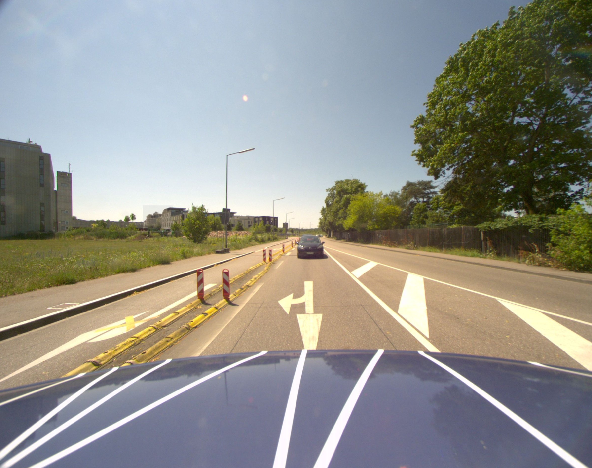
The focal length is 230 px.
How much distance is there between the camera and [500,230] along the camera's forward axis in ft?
40.8

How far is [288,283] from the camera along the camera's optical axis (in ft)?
25.7

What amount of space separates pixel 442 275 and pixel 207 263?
37.8 ft

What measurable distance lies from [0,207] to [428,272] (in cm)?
9397

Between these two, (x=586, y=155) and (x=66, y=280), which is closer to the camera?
(x=66, y=280)

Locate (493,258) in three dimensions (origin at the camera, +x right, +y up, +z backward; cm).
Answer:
(1173, -145, -1288)

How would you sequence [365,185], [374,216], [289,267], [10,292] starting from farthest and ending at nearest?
[365,185] → [374,216] → [289,267] → [10,292]

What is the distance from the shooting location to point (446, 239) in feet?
56.4

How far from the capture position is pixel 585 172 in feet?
53.7

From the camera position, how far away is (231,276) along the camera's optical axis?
9484mm

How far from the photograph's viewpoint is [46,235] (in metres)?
61.5

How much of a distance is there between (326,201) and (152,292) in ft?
170

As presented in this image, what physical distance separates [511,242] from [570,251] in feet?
12.5

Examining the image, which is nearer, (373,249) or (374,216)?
(373,249)

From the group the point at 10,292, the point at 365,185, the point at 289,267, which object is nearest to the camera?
the point at 10,292

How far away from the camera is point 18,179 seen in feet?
202

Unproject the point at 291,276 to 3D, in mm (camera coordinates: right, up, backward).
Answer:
(-156, -1690, -8985)

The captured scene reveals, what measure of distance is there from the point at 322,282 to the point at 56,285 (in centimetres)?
787

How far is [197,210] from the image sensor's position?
1165 inches

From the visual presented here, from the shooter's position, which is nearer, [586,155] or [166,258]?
[166,258]

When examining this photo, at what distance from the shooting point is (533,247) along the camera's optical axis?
1095 centimetres

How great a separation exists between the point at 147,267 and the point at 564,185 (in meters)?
31.9

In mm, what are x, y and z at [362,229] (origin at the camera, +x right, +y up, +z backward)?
(11021, 752, -36620)
